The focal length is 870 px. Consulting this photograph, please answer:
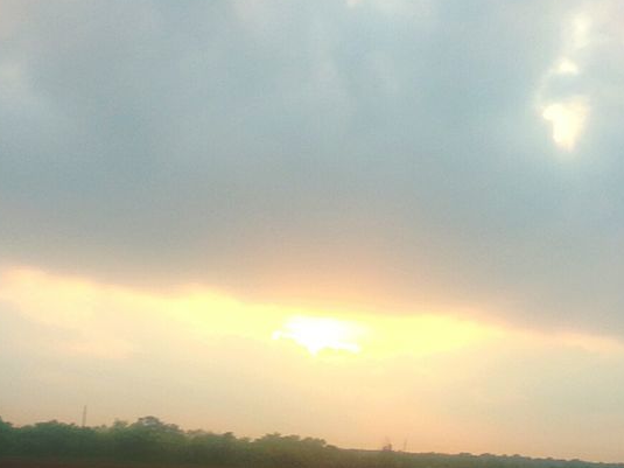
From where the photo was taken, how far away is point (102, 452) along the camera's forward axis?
64.8 m

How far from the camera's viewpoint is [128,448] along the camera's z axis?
65561mm

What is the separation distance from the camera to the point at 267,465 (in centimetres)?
6912

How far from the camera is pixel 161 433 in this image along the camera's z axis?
7010cm
